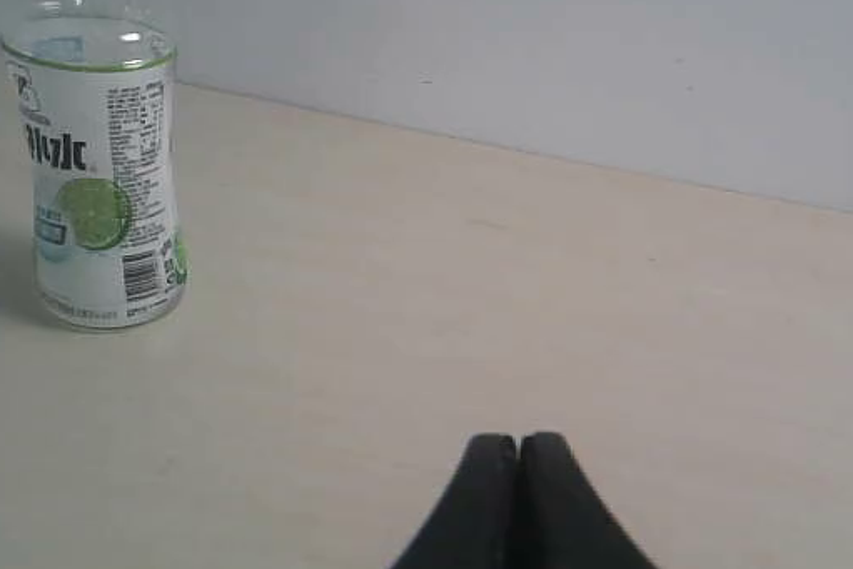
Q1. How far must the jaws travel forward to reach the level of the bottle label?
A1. 23.4 centimetres

